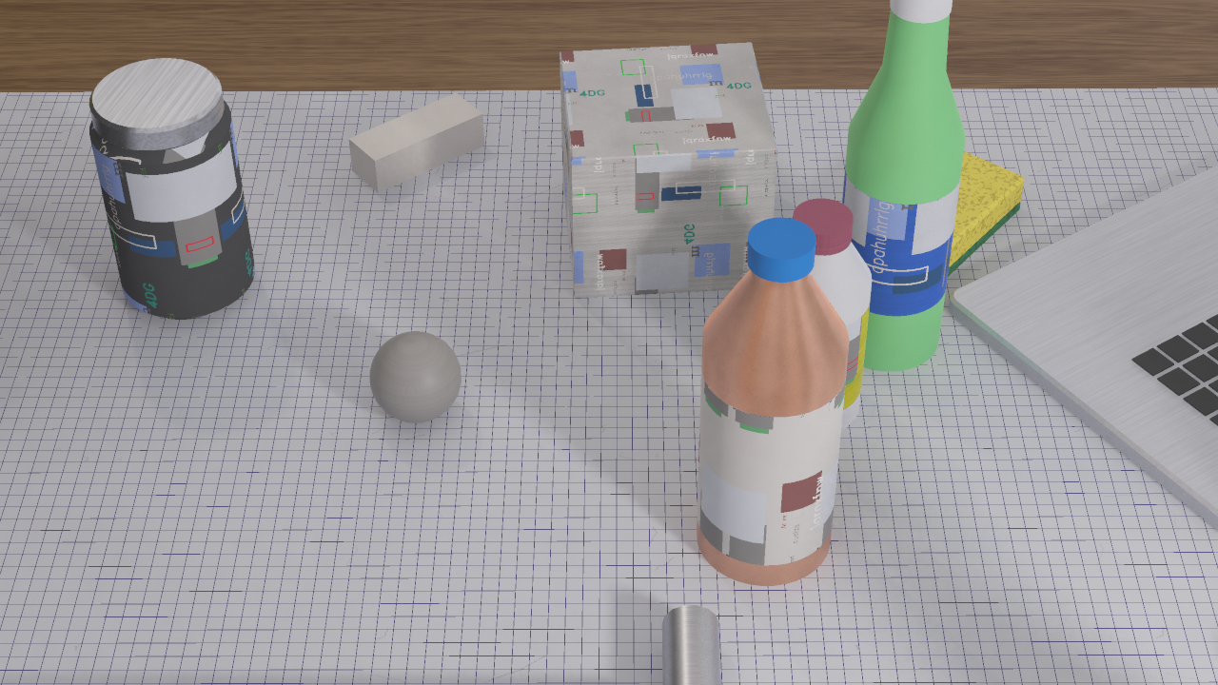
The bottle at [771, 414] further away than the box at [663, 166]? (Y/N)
N
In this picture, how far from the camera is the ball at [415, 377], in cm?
Close to 106.1 cm.
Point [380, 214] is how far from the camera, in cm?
About 123.1 cm from the camera.
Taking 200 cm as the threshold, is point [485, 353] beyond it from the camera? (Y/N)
N
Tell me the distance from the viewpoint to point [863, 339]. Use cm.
It's about 105.7 cm away.
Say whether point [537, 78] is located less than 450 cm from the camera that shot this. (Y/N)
Y
